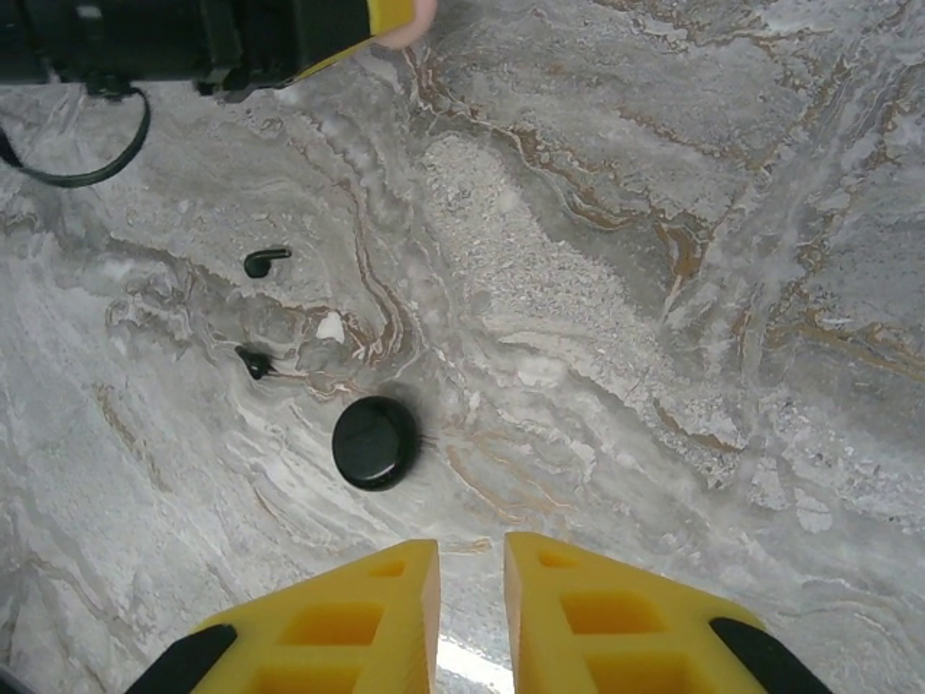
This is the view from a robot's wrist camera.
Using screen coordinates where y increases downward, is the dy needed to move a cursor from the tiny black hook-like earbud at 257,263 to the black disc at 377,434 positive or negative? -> positive
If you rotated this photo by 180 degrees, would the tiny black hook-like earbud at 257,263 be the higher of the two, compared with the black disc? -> no
